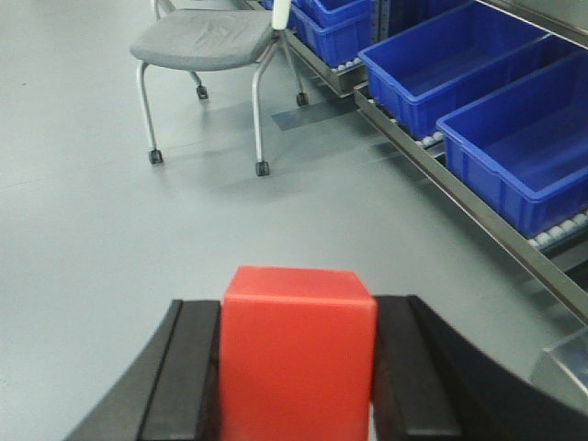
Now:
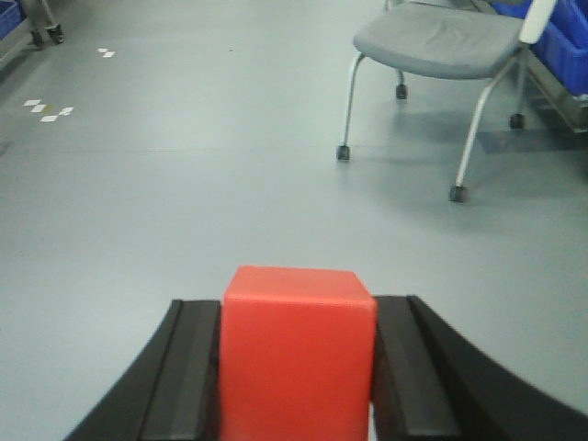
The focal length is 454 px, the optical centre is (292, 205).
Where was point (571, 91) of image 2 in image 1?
[329, 65]
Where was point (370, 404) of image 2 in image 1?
on the gripper
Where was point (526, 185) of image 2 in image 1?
[316, 148]
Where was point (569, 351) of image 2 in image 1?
[362, 267]
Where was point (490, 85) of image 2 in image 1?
[258, 70]
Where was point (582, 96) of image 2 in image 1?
[339, 67]
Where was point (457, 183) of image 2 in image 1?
[259, 159]
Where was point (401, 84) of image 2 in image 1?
[200, 85]
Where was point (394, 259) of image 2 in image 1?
[217, 237]
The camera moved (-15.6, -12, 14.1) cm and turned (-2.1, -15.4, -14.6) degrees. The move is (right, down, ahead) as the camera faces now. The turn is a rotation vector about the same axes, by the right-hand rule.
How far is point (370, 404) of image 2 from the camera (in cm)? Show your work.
Same point in image 1: it moves with the camera, so can't triangulate
Estimated depth ≈ 11.0 cm
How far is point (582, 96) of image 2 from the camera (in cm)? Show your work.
Same point in image 1: (339, 67)
Lens distortion: small
Without the rotation = (339, 67) rotated by (2.1, 15.4, 14.6) degrees = (509, 71)
Disparity in x = 509 − 582 = -73 px
Pixels from centre = 509 − 292 = 217 px
Depth = (focal length × move right − pixels from centre × move ahead) / disparity = (454 × (-15.6) − 217 × 14.1) / (-73) = (-7082.4 − 3059.7) / (-73) = -10142.1 / (-73) = 138.9 cm
